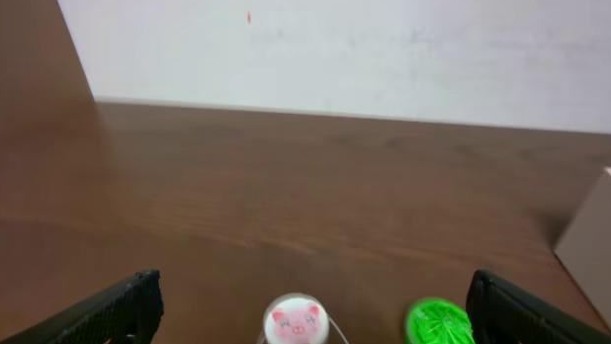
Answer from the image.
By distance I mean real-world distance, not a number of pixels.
d(the point at <387, 153>, the point at <479, 335>): 416 mm
the point at <265, 227> or the point at <5, 141> in front: The point at <265, 227>
estimated 3D distance, the point at <167, 288> to the point at <567, 114>: 659 mm
further back: the point at <479, 335> or the point at <567, 114>: The point at <567, 114>
the point at <387, 153> depth (from camera): 490 mm
farther item, the point at <16, 154> vs the point at <167, 288>: The point at <16, 154>
straight-line distance the point at <16, 154> to the point at <5, 141>: 56 mm
